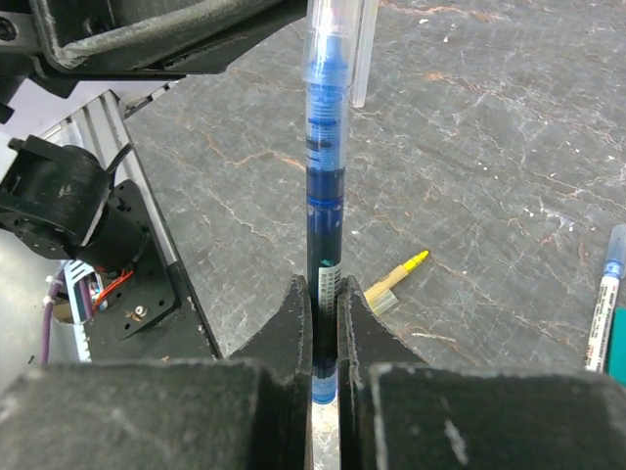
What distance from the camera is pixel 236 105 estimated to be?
0.533 m

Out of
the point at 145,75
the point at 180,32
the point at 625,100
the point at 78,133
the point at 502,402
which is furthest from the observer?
the point at 78,133

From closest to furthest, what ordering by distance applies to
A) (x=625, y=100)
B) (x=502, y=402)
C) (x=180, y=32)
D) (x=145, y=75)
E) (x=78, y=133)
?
1. (x=502, y=402)
2. (x=180, y=32)
3. (x=145, y=75)
4. (x=625, y=100)
5. (x=78, y=133)

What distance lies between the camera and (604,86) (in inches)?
14.67

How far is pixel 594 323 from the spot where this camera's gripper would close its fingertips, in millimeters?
235

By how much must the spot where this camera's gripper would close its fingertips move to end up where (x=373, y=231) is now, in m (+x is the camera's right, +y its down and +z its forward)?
(0.050, -0.020, 0.234)

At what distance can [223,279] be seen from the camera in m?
0.415

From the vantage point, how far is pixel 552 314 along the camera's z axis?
0.986ft

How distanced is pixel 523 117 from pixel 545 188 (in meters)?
0.080

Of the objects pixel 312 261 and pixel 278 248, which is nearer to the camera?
pixel 312 261

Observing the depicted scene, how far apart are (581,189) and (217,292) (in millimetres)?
334

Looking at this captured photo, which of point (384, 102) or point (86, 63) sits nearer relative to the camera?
point (86, 63)

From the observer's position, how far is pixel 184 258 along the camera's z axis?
44.3 centimetres

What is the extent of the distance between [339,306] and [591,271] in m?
0.278

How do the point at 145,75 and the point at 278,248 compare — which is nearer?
the point at 145,75

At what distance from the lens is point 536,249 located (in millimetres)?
326

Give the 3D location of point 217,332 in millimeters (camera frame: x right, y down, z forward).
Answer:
(-86, 89, 388)

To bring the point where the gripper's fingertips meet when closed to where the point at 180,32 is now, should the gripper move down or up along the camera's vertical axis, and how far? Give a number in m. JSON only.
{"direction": "up", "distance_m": 0.067}

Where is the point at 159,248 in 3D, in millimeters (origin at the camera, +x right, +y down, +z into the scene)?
(-162, 14, 456)

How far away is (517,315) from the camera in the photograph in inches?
12.13

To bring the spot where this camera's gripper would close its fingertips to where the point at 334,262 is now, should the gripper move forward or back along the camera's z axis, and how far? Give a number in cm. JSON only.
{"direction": "back", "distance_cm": 3.4}

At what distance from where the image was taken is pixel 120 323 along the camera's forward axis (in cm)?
42.2

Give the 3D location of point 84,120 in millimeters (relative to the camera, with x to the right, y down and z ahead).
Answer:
(-332, -166, 628)

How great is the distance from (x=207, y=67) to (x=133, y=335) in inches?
13.63

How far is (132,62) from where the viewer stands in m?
0.116

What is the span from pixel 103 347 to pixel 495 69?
48.1cm

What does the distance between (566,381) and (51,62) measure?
14.1 centimetres
